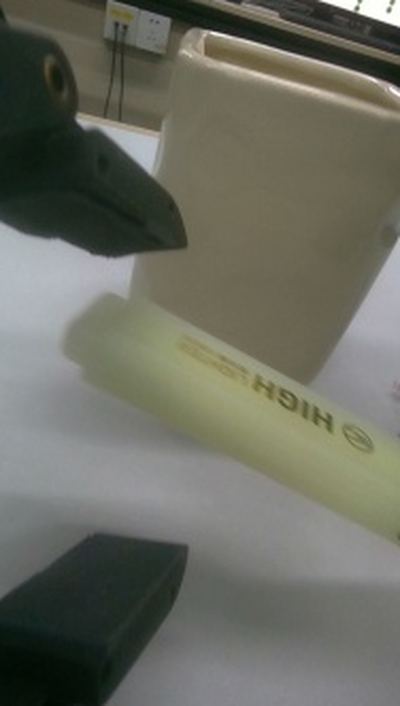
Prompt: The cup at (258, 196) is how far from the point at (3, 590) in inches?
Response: Around 4.9 inches.

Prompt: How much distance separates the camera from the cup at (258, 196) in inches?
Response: Around 5.2 inches.

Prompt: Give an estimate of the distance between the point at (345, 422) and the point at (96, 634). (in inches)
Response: Around 2.6 inches.

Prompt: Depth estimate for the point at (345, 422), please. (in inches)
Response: Around 4.1 inches.

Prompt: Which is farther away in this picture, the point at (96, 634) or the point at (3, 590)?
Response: The point at (3, 590).

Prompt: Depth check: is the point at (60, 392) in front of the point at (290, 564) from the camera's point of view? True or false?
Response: False.

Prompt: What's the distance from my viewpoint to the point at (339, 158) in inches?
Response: Around 4.9 inches.

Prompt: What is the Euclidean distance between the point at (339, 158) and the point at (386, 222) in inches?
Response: Around 1.0 inches.

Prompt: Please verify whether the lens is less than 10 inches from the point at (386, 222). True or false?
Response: True.

